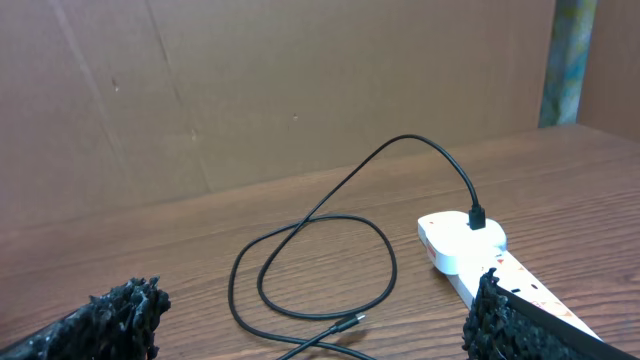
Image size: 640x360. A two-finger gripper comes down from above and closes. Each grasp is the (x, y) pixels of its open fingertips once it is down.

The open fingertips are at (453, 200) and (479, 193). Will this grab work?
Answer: Yes

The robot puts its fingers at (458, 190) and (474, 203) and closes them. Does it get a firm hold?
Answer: No

